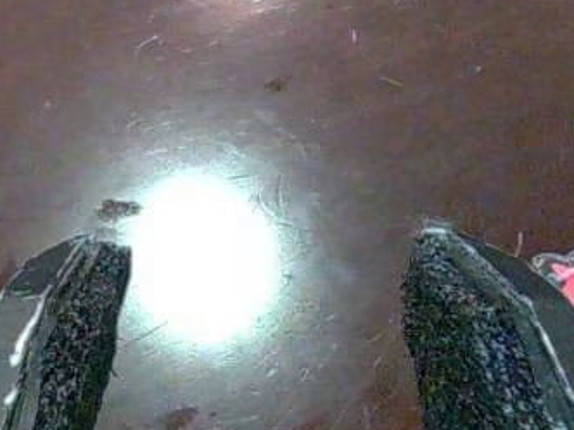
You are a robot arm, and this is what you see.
<question>Is pixel <464, 410> or pixel <566, 69> the nearer one? Tell me briefly.</question>
<answer>Looks like pixel <464, 410>.</answer>
<question>From pixel <566, 69>, how far is pixel <94, 201>? Tell me briefly.</question>
<answer>Estimated: 0.137 metres.</answer>
<question>camera to pixel <512, 83> distance pls
Tell me briefly.</question>
<answer>Looks like 0.206 metres.</answer>
